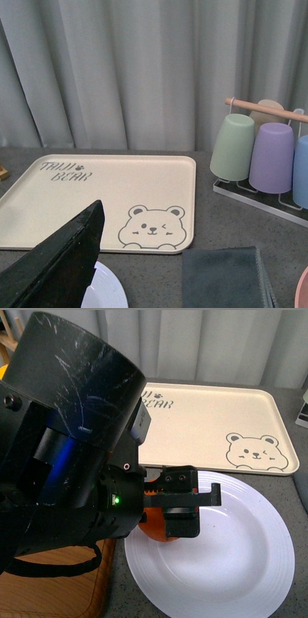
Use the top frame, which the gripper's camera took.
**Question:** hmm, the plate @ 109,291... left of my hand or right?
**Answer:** Left

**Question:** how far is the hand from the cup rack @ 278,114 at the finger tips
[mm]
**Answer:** Around 426 mm

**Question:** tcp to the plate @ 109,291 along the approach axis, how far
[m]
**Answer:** Around 0.133 m

